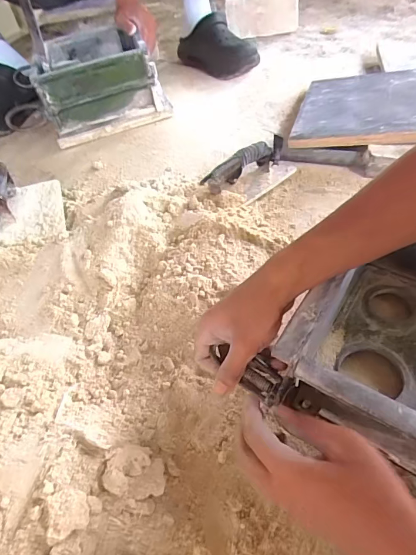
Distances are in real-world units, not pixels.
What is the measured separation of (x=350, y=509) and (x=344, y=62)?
39.75 inches

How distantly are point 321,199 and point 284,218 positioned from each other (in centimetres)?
7.3

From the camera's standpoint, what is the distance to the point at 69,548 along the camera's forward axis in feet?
0.965

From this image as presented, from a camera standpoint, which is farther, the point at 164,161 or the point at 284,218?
the point at 164,161

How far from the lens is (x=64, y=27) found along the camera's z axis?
886mm

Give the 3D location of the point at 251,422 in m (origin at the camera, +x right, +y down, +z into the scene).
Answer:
(0.034, 0.112, 0.285)

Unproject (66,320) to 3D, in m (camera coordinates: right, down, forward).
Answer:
(-0.171, 0.052, 0.445)

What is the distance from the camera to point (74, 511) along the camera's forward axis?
299 millimetres

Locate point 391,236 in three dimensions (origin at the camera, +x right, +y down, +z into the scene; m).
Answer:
(0.156, -0.035, 0.314)

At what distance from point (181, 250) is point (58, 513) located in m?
0.301

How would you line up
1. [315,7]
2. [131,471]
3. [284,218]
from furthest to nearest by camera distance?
[315,7]
[284,218]
[131,471]

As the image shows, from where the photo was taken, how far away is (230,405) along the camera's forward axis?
15.40 inches

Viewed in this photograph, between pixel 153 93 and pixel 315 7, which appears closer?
pixel 153 93

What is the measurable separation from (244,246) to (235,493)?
11.48 inches

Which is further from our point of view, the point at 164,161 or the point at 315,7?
the point at 315,7

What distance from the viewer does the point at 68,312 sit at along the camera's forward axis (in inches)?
17.73

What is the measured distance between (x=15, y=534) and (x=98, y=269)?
27.5 cm

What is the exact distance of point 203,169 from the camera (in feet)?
2.190

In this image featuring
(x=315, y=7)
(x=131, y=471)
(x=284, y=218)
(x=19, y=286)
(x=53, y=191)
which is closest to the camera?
(x=131, y=471)

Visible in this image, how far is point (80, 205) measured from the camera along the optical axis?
615 millimetres

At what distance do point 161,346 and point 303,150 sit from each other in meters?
0.422

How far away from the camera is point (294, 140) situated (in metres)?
0.634

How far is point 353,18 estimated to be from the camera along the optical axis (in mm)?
1086
